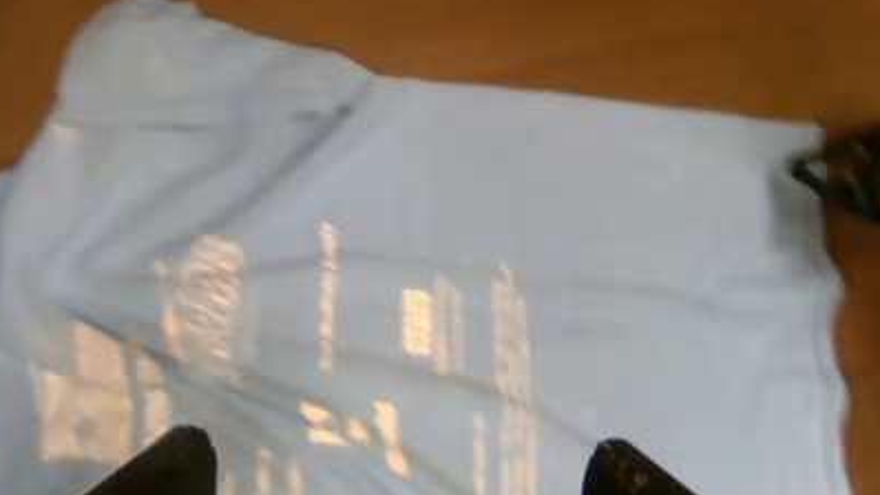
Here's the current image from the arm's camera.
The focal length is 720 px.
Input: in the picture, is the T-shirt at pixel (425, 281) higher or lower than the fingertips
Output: In the picture, the T-shirt at pixel (425, 281) appears higher than the fingertips.
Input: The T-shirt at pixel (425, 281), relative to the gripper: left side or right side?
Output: Hmm, right.
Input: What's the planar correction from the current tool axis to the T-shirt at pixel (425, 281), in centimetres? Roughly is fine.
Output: Shift 1 cm right and 18 cm down.
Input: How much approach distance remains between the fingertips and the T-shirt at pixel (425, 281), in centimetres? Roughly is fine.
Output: 34 cm more.
